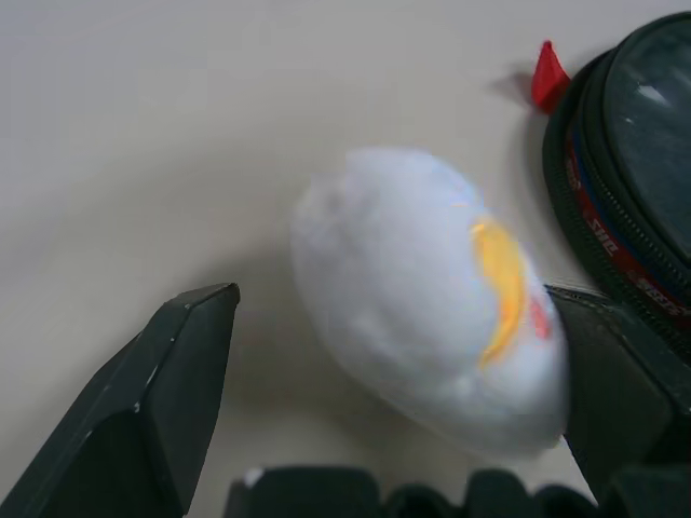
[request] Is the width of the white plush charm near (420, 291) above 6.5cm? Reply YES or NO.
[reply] NO
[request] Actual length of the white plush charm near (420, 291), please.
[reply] 6.7cm
